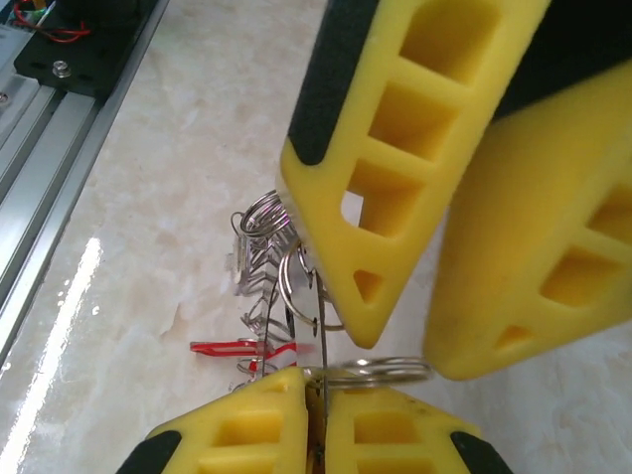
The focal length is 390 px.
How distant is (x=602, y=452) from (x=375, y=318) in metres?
0.332

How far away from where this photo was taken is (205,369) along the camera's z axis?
240 mm

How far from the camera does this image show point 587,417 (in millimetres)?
296

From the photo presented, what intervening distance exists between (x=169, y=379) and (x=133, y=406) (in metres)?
0.023

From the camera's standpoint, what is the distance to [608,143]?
54 mm

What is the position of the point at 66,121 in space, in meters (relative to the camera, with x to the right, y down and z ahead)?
(-0.194, -0.090, 0.302)

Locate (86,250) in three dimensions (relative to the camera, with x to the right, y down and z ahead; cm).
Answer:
(-15.1, 0.9, 25.6)

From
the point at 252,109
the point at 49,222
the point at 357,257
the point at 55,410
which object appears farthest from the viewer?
the point at 252,109

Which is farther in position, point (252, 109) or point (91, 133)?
point (252, 109)

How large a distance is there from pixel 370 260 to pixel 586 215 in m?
0.033

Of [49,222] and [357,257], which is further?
[49,222]

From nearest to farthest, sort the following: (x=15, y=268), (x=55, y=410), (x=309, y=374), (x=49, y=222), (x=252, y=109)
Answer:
(x=309, y=374) → (x=55, y=410) → (x=15, y=268) → (x=49, y=222) → (x=252, y=109)

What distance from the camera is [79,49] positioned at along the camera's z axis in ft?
1.073

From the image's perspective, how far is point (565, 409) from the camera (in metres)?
0.294

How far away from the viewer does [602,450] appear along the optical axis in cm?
28.6

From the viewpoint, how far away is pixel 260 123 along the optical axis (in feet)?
1.162

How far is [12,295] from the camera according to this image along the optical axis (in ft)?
0.761

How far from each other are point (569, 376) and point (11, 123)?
473 mm

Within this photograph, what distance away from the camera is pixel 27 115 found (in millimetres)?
295

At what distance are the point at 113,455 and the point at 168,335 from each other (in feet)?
0.227

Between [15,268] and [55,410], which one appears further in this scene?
[15,268]

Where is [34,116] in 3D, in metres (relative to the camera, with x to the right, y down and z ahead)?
(-0.215, -0.092, 0.296)
